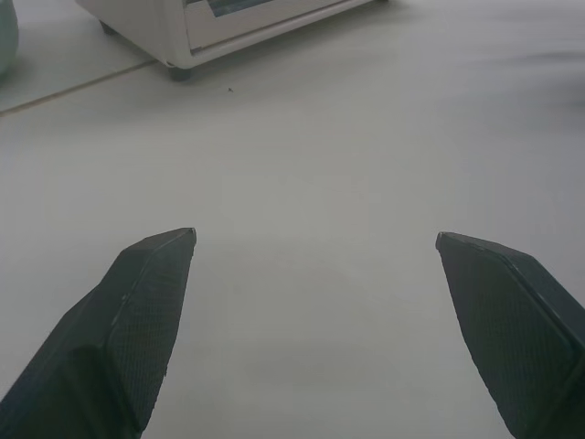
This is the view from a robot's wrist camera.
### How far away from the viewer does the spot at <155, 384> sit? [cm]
It's about 7.3 centimetres away.

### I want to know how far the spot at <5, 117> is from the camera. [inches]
I'd say 9.3 inches.

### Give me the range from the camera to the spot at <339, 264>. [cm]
It's about 15.0 centimetres away.

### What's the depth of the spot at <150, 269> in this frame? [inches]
Roughly 2.8 inches.

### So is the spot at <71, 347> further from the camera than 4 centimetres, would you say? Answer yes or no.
yes

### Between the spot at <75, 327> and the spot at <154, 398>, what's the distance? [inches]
Best guess: 1.0 inches.

